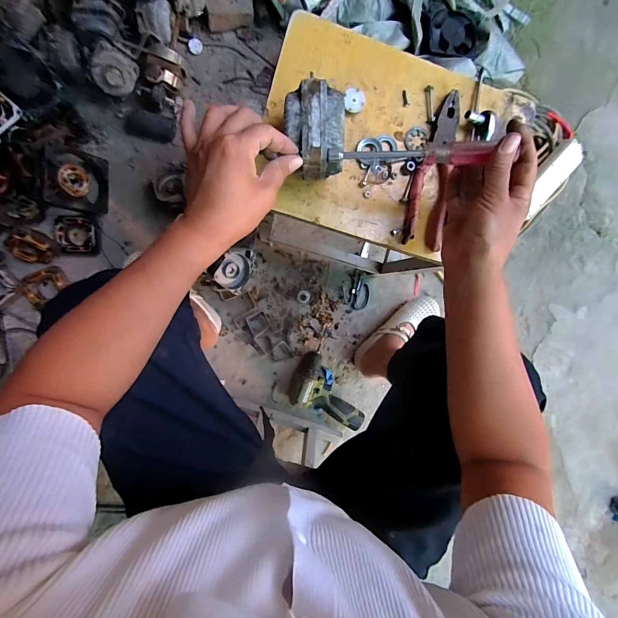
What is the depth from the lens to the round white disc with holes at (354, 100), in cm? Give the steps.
Edges: (354, 87), (354, 114)
Physical size across the view ≈ 3.2 cm
Size in the image = 114 - 87 = 27 px
Focal length ≈ 350 px
Depth = focal length · physical size / size in the image = 350 · 3.2 / 27 = 41.5 cm
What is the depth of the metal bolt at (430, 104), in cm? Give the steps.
Edges: (428, 85), (430, 124)
Physical size across the view ≈ 5.0 cm
Size in the image = √((430 - 428)² + (124 - 85)²) = 39 px
Depth = focal length · physical size / size in the image = 350 · 5.0 / 39 = 44.9 cm
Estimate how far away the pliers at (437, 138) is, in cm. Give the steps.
Edges: (453, 89), (428, 249)
Physical size across the view ≈ 20.5 cm
Size in the image = √((453 - 428)² + (249 - 89)²) = 162 px
Depth = focal length · physical size / size in the image = 350 · 20.5 / 162 = 44.3 cm
